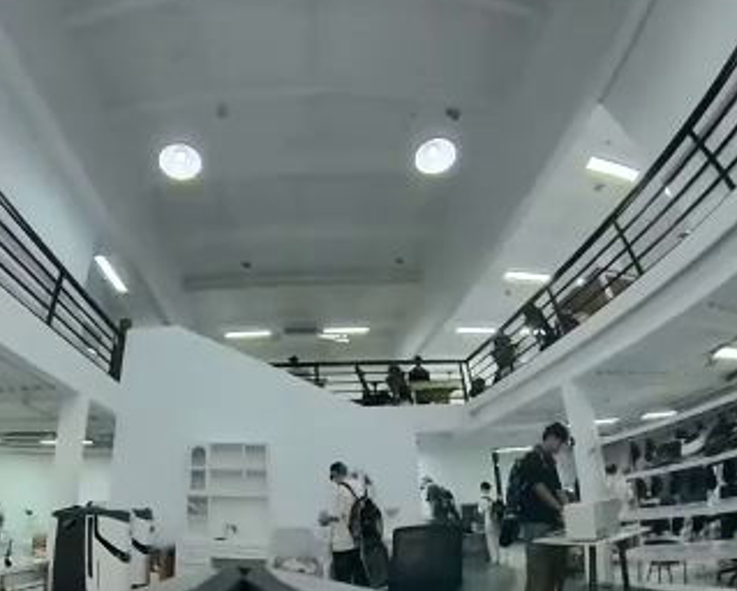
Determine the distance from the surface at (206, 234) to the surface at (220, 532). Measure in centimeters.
530
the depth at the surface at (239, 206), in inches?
235
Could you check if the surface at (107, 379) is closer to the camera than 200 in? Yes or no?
yes
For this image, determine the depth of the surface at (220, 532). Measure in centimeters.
302
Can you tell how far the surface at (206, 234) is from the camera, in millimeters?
6279
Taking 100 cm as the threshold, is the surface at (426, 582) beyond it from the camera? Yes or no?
yes
